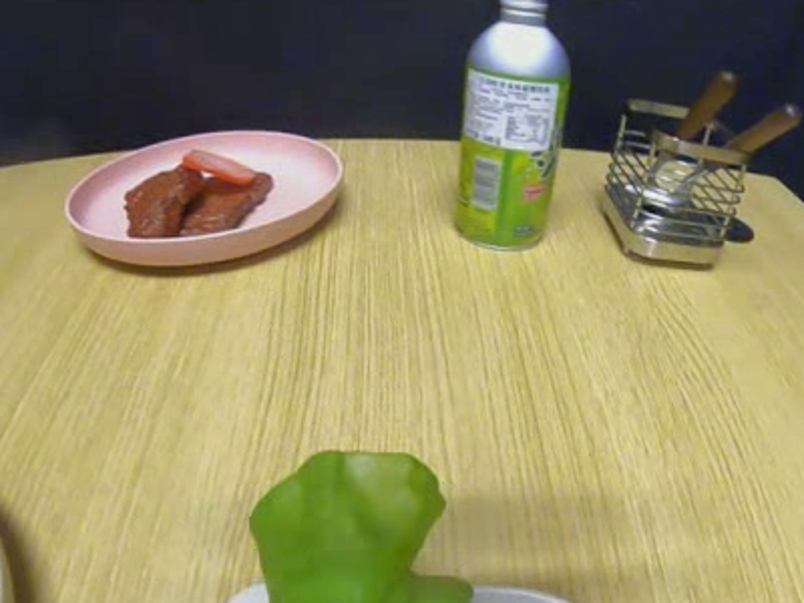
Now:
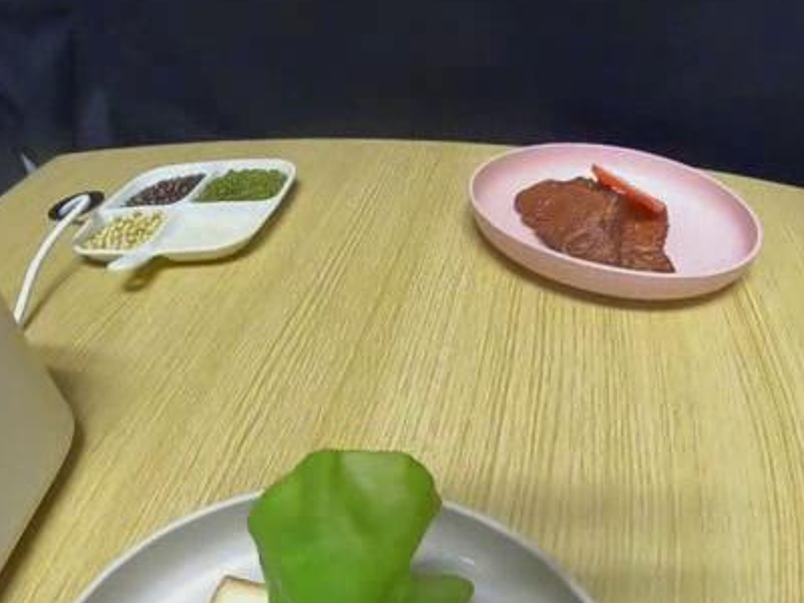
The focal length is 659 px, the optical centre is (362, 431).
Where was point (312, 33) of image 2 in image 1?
[8, 66]
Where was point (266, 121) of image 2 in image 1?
out of view
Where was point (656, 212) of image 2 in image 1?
[243, 184]
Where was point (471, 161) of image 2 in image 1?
[99, 167]
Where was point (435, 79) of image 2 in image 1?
[111, 94]
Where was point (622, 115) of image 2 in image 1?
[289, 98]
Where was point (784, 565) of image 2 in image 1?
[252, 492]
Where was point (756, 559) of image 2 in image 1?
[220, 488]
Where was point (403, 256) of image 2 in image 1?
[15, 260]
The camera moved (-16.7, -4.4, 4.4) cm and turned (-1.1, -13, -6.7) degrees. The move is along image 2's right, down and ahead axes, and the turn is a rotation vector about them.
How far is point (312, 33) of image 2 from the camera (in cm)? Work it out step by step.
Same point in image 1: (8, 66)
Lens distortion: too large to triangulate
Estimated depth ~ 61.4 cm
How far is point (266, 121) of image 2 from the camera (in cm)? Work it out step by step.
Same point in image 1: out of view, so can't triangulate
Estimated depth ~ 73.6 cm
